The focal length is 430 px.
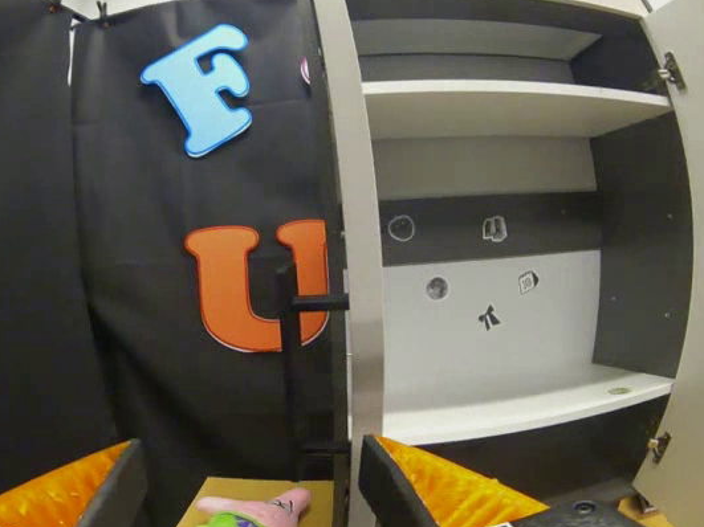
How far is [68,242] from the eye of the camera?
0.781 m

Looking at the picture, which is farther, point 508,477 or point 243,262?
point 243,262

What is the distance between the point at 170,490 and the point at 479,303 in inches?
36.21

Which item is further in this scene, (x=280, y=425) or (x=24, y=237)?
(x=280, y=425)

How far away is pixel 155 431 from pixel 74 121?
882mm

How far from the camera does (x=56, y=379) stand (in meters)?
0.708

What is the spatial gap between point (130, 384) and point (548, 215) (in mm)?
967

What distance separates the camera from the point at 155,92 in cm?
83.9

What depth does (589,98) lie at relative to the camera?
42.2 cm

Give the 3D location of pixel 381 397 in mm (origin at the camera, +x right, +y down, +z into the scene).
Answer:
(16, 72, 192)

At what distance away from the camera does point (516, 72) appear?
682mm

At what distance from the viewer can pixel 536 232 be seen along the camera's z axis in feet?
2.286

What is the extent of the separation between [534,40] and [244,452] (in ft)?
3.766

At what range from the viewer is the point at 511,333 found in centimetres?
71.9

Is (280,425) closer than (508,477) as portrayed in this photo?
No

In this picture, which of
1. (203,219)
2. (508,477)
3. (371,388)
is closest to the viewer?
(371,388)

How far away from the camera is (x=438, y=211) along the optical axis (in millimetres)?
702

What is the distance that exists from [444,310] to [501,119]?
1.199 feet

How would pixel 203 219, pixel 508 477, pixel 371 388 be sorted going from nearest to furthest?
1. pixel 371 388
2. pixel 508 477
3. pixel 203 219

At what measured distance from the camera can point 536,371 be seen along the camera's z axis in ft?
2.362

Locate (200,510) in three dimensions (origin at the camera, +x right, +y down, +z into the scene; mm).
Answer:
(-256, 538, 639)

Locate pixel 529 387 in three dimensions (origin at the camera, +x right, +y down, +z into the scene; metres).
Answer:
(0.316, 0.235, 0.662)

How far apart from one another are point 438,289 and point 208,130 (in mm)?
622
